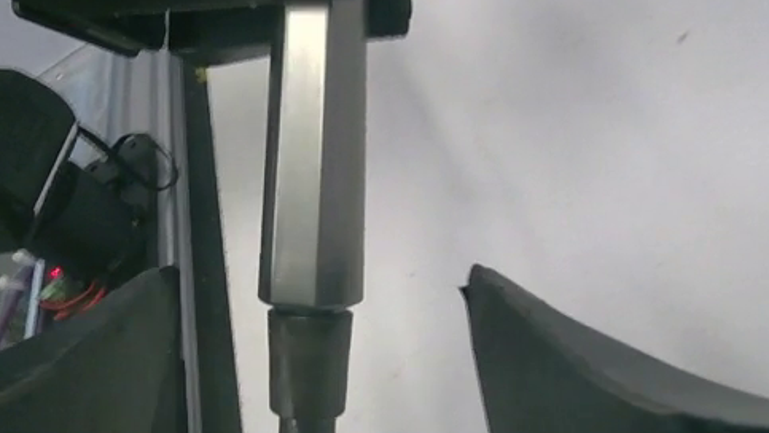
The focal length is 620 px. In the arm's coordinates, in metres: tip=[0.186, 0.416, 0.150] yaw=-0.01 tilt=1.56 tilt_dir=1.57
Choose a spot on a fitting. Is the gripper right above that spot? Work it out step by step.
Fitting: pixel (317, 155)
Where the gripper would land: (318, 272)
Error right in the image ≈ 0.011 m
Error up in the image ≈ 0.019 m
Image right, in the arm's axes = (cos(yaw), sin(yaw)) = (cos(-0.01), sin(-0.01)) = (1.000, -0.010)
Image up, in the arm's axes = (-sin(yaw), cos(yaw)) = (0.010, 1.000)
Move = error right · image right + error up · image up = 0.011 · (1.000, -0.010) + 0.019 · (0.010, 1.000) = (0.011, 0.019) m
New position = tip + move = (0.186, 0.416) + (0.011, 0.019) = (0.197, 0.435) m
Distance to move = √(0.011² + 0.019²) = 0.022 m
Lined up (within 0.02 m)? 0.022 ≥ 0.02, so no
